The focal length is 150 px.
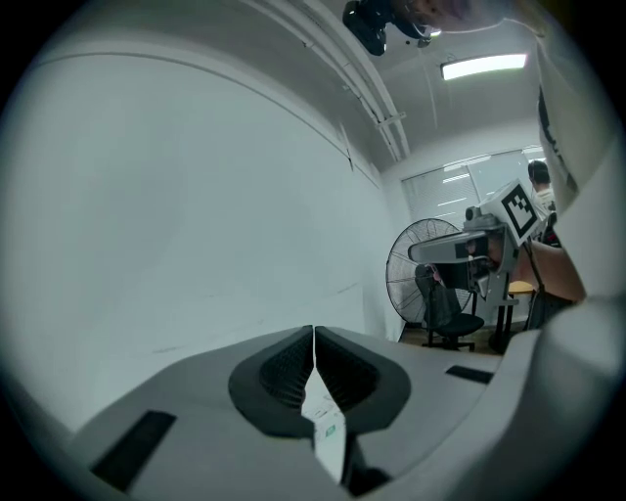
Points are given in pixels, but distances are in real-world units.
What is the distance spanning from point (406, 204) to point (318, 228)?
2.051 meters

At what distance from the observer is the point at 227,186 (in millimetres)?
400

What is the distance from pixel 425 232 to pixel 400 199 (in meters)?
1.548

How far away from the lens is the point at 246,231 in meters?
0.435

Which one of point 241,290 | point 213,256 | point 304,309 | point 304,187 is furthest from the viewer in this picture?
point 304,187

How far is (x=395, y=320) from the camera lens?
5.008 ft

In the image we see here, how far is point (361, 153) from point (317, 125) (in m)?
1.043

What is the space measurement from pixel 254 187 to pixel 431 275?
1149 millimetres

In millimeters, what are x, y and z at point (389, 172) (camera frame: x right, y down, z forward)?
(1305, -1328, 2170)

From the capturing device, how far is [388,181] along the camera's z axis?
2.189 metres

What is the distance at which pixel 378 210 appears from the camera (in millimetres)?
1619

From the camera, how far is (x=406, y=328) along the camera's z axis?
1.928 metres

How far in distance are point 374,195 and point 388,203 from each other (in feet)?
2.540

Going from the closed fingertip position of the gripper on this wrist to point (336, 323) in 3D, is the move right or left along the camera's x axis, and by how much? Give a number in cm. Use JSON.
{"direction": "right", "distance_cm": 11.4}

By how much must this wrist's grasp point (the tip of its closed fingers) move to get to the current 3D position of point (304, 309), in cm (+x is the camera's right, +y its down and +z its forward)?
(-4.0, 18.0, 44.9)

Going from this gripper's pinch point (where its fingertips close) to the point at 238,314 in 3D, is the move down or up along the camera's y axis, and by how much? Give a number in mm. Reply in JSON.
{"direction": "down", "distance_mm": 127}

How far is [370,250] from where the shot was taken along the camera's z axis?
3.854 ft

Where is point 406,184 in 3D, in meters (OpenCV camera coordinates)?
(1.511, -1.075, 2.036)

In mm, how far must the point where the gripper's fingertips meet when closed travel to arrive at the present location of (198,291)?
355

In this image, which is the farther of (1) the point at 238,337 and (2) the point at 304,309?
(2) the point at 304,309

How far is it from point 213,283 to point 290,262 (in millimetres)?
273

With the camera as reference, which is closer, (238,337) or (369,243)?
(238,337)

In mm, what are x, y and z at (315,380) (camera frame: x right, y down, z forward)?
(11, 527, 487)

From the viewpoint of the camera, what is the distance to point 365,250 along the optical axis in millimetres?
1097

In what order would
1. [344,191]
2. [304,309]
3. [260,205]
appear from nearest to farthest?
[260,205] → [304,309] → [344,191]

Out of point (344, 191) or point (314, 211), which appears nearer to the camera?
point (314, 211)

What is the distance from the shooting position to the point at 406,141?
1.591 meters
